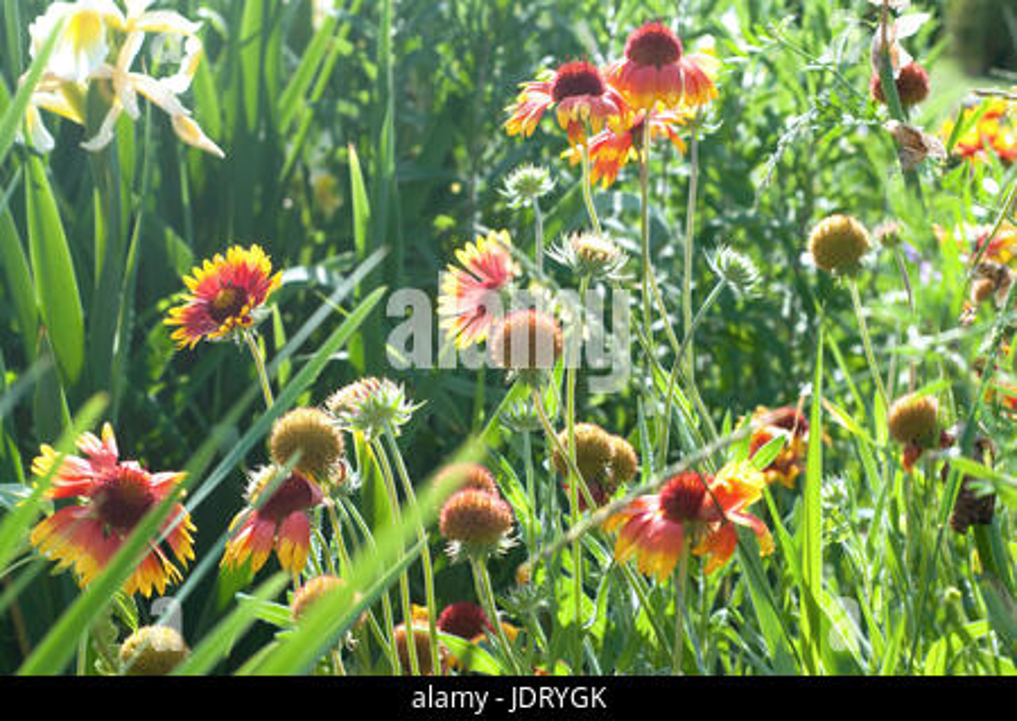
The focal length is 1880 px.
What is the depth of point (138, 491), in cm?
79.8
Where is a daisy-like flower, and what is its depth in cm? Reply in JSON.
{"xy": [109, 514], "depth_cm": 79.2}
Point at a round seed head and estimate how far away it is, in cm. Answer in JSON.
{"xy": [308, 444], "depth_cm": 77.1}
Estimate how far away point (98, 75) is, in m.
0.896
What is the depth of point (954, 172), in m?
0.824
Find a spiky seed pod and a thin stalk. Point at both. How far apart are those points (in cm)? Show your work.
Spiky seed pod: pixel (371, 405), depth ~ 77.0 cm
Thin stalk: pixel (570, 435), depth ~ 78.8 cm
Difference in the image plane ~ 8.3 cm
Depth difference = 78.8 - 77.0 = 1.8 cm
Distance = sqrt(difference in the image plane**2 + depth difference**2) = sqrt(8.3**2 + 1.8**2) = 8.5 cm
